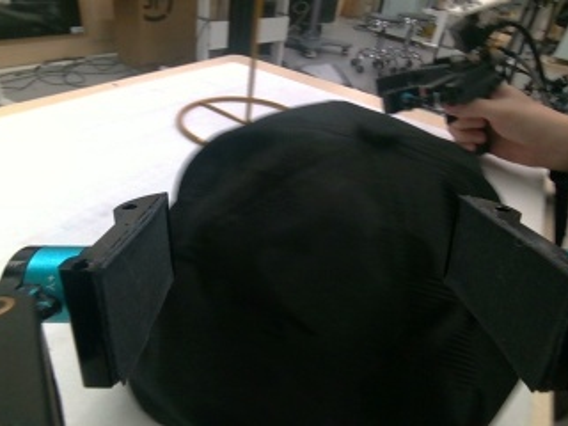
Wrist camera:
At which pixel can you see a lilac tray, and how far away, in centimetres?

This image doesn't seem to have a lilac tray in it.

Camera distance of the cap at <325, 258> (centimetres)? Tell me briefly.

It's about 13.3 cm away.

